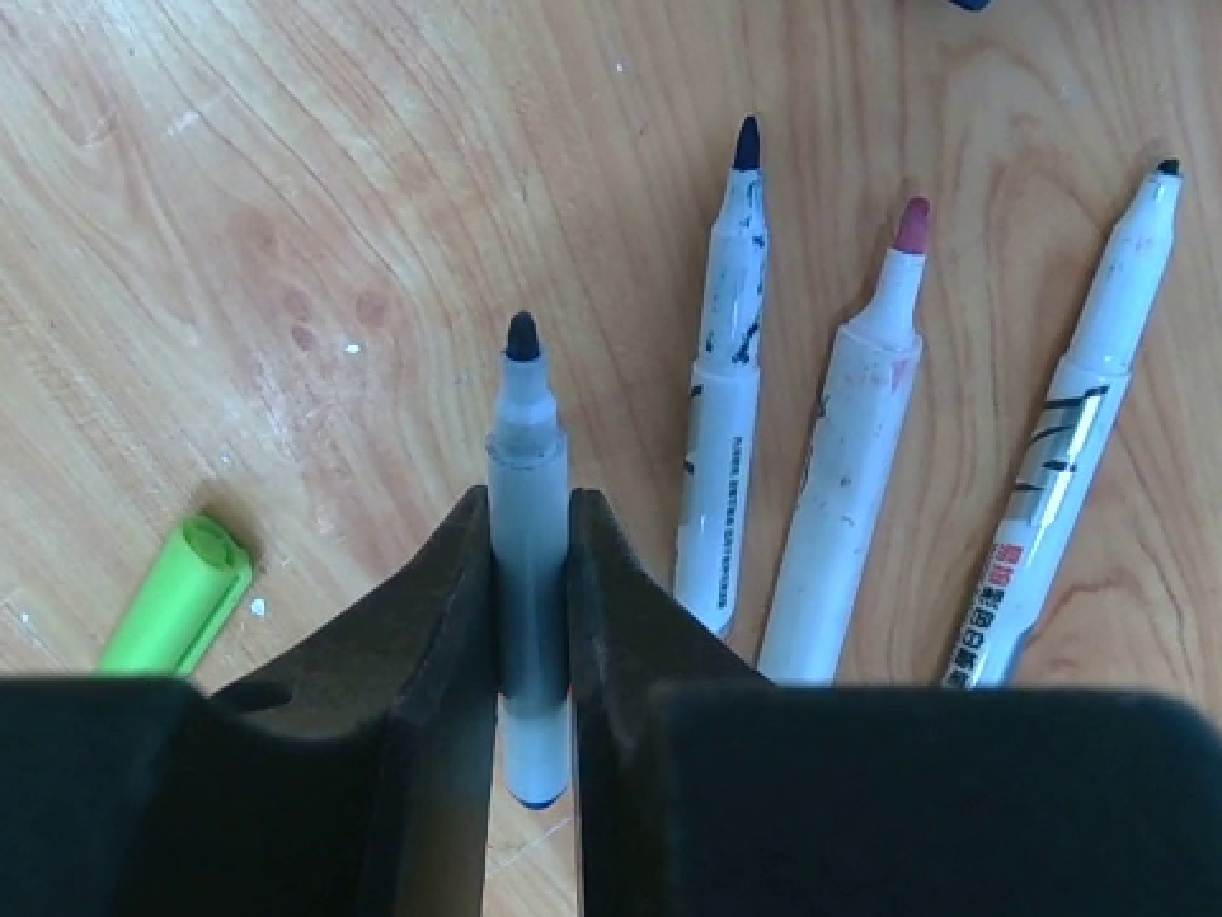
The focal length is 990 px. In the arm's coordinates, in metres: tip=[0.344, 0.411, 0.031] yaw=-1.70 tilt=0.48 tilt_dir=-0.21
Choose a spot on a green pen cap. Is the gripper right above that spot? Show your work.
Green pen cap: pixel (199, 575)
Going straight down, the gripper lands at: (536, 514)
Error right in the picture ≈ -0.052 m
Error up in the picture ≈ -0.010 m
Picture right, in the arm's axes = (cos(yaw), sin(yaw)) = (cos(-1.70), sin(-1.70)) = (-0.129, -0.992)
Picture up, in the arm's axes = (-sin(yaw), cos(yaw)) = (0.992, -0.129)
Move = error right · picture right + error up · picture up = -0.052 · (-0.129, -0.992) + (-0.010) · (0.992, -0.129) = (-0.003, 0.053) m
Target = tip + move = (0.344, 0.411) + (-0.003, 0.053) = (0.341, 0.464) m
Distance to move = √((-0.003)² + 0.053²) = 0.053 m
Lined up (within 0.02 m)? 0.053 ≥ 0.02, so no
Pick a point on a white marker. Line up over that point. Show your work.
White marker: pixel (725, 379)
Going straight down, the gripper lands at: (536, 514)
Error right in the picture ≈ 0.027 m
Error up in the picture ≈ 0.022 m
Picture right, in the arm's axes = (cos(yaw), sin(yaw)) = (cos(-1.70), sin(-1.70)) = (-0.129, -0.992)
Picture up, in the arm's axes = (-sin(yaw), cos(yaw)) = (0.992, -0.129)
Move = error right · picture right + error up · picture up = 0.027 · (-0.129, -0.992) + 0.022 · (0.992, -0.129) = (0.018, -0.030) m
Target = tip + move = (0.344, 0.411) + (0.018, -0.030) = (0.362, 0.381) m
Distance to move = √(0.018² + (-0.030)²) = 0.035 m
Lined up before moving (within 0.02 m)? 0.035 ≥ 0.02, so no
